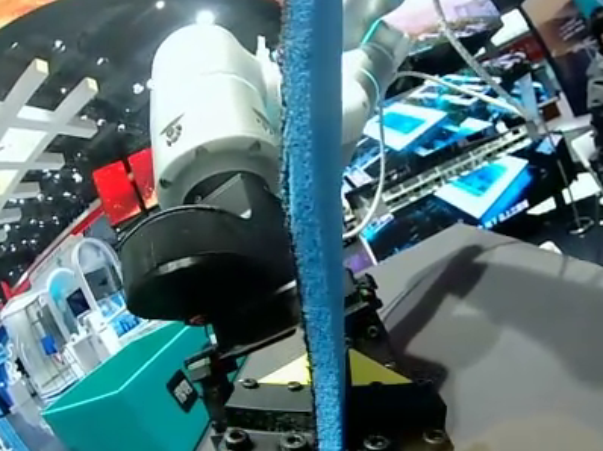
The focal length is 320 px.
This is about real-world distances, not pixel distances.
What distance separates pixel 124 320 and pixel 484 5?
6341mm

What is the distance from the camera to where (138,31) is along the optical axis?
3.985 meters

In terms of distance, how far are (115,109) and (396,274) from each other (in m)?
6.733

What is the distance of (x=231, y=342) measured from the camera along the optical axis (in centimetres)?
18.5

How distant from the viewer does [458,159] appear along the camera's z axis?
2189 mm

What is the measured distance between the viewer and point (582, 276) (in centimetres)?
28.1

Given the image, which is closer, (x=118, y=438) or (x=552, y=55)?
(x=118, y=438)

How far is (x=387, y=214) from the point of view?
228.7 cm

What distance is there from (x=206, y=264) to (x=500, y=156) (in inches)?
102.55

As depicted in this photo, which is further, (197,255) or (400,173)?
(400,173)

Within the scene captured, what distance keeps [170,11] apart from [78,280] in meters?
4.665

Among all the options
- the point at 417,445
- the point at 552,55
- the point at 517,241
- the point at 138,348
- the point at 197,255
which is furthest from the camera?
the point at 552,55

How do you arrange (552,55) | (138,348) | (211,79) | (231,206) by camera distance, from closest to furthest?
(231,206), (211,79), (138,348), (552,55)

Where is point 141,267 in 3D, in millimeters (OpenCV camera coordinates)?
(-65, 16, 118)

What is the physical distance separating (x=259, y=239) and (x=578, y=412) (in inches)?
10.22

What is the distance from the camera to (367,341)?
0.146m

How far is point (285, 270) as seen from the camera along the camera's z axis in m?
0.161

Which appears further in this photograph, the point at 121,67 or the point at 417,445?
the point at 121,67

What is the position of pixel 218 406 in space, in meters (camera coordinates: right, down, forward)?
(-0.056, 0.113, 0.176)

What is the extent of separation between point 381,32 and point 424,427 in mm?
590

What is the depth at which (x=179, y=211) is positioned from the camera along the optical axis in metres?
0.128

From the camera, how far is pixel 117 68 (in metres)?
4.544

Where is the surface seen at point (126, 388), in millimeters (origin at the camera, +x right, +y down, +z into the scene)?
(-232, 201, 328)
